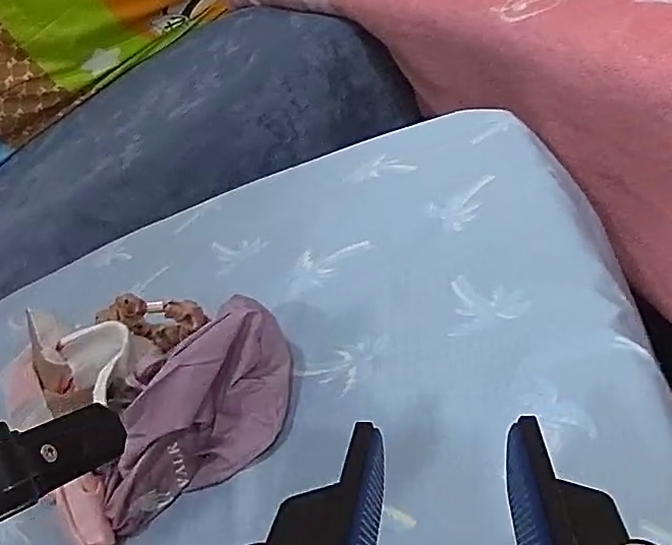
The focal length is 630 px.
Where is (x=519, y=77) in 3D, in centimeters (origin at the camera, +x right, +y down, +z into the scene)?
(15.0, -16.5, 49.7)

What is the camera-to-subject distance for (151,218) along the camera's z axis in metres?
0.719

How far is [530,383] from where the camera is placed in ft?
0.930

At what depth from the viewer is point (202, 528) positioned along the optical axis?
302mm

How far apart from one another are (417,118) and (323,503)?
2.596ft

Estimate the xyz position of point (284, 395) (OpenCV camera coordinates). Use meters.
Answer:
(-0.028, 0.064, 0.328)

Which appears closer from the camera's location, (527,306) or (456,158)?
(527,306)

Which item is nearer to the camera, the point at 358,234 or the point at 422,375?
the point at 422,375

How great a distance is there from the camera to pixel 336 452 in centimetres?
30.3

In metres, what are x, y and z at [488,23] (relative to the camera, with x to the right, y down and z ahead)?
(0.125, -0.216, 0.503)

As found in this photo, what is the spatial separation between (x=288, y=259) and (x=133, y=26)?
0.756 m

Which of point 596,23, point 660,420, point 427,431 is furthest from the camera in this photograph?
point 596,23

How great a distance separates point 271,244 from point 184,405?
17.3 cm

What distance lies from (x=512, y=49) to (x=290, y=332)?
0.296 metres

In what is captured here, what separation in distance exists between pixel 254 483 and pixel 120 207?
1.587 feet

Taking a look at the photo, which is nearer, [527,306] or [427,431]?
[427,431]

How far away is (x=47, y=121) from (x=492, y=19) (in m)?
0.784

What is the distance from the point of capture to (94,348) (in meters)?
0.351

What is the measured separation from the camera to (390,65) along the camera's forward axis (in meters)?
0.792

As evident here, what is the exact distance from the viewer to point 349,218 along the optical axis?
437mm

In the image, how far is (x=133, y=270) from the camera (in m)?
0.507

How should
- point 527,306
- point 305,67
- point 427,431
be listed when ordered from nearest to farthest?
1. point 427,431
2. point 527,306
3. point 305,67

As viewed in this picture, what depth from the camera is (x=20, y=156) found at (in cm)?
94.2
